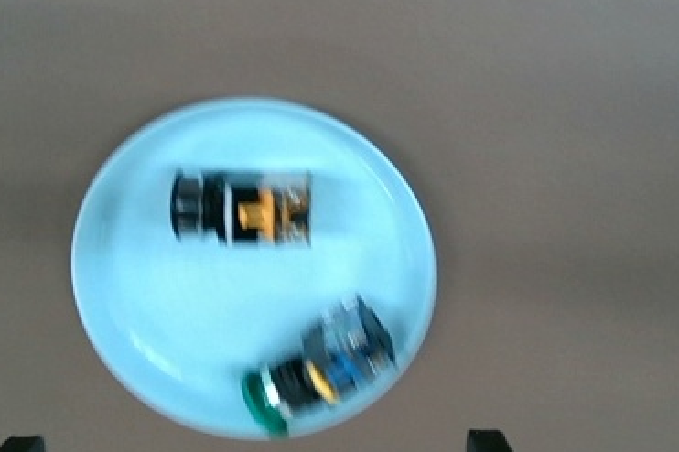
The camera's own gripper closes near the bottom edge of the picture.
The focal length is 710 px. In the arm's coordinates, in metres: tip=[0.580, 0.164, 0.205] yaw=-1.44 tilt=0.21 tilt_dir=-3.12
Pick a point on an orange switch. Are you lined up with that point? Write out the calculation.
Orange switch: pixel (242, 209)
Spot straight below the gripper: (292, 193)
Error right in the picture ≈ -0.024 m
Error up in the picture ≈ -0.004 m
Picture right, in the arm's axes = (cos(yaw), sin(yaw)) = (cos(-1.44), sin(-1.44)) = (0.130, -0.991)
Picture up, in the arm's axes = (-sin(yaw), cos(yaw)) = (0.991, 0.130)
Move = error right * picture right + error up * picture up = -0.024 * (0.130, -0.991) + (-0.004) * (0.991, 0.130) = (-0.007, 0.023) m
Target = tip + move = (0.580, 0.164) + (-0.007, 0.023) = (0.573, 0.187) m
Length of the move = sqrt((-0.007)^2 + 0.023^2) = 0.024 m
Lined up (within 0.02 m)? 0.024 >= 0.02, so no
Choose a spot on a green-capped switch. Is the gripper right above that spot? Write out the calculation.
Green-capped switch: pixel (319, 372)
Spot straight below the gripper: (292, 193)
Error right in the picture ≈ 0.012 m
Error up in the picture ≈ -0.091 m
Picture right, in the arm's axes = (cos(yaw), sin(yaw)) = (cos(-1.44), sin(-1.44)) = (0.130, -0.991)
Picture up, in the arm's axes = (-sin(yaw), cos(yaw)) = (0.991, 0.130)
Move = error right * picture right + error up * picture up = 0.012 * (0.130, -0.991) + (-0.091) * (0.991, 0.130) = (-0.089, -0.024) m
Target = tip + move = (0.580, 0.164) + (-0.089, -0.024) = (0.491, 0.140) m
Length of the move = sqrt((-0.089)^2 + (-0.024)^2) = 0.092 m
Lined up (within 0.02 m)? 0.092 >= 0.02, so no
